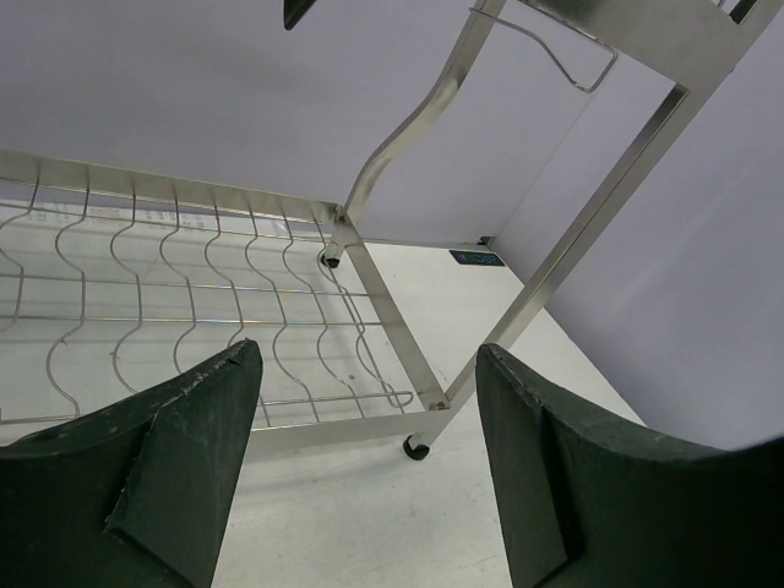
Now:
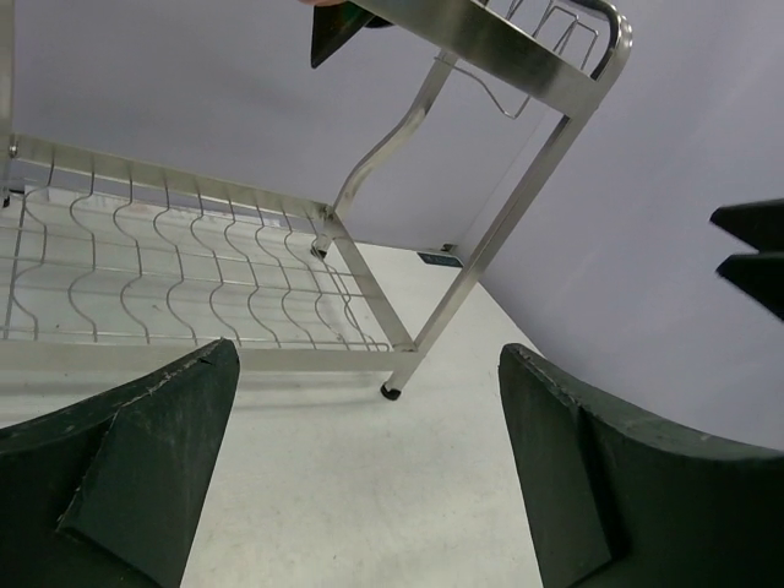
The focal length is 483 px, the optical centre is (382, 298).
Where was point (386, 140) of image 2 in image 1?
[406, 123]
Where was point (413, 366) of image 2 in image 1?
[445, 422]
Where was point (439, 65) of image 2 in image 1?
[476, 19]
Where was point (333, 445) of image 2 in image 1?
[340, 538]
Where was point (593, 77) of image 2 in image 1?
[735, 20]
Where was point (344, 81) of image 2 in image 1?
[353, 49]
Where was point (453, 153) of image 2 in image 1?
[490, 132]
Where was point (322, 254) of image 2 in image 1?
[333, 264]
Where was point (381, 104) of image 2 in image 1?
[401, 76]
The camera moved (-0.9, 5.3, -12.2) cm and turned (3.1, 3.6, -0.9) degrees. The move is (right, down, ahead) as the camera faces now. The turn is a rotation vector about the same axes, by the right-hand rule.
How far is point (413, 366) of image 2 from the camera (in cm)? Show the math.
In image 1: (445, 422)
Lens distortion: small
With the camera's turn undone = (445, 422) rotated by (-3.1, -3.6, 0.9) degrees = (413, 450)
Disparity in y = 450 − 366 = 84 px
Pixels from centre = 450 − 298 = 152 px
Depth = (focal length × move down − pixels from centre × move ahead) / disparity = (483 × 5.3 − 152 × (-12.2)) / 84 = (2559.9 − (-1854.4)) / 84 = 4414.3 / 84 = 52.6 cm
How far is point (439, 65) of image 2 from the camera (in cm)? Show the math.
In image 1: (476, 19)
Lens distortion: small
With the camera's turn undone = (476, 19) rotated by (-3.1, -3.6, 0.9) degrees = (447, 57)
Disparity in x = 447 − 439 = 8 px, too small to triangulate
Estimated depth ≈ 51.9 cm
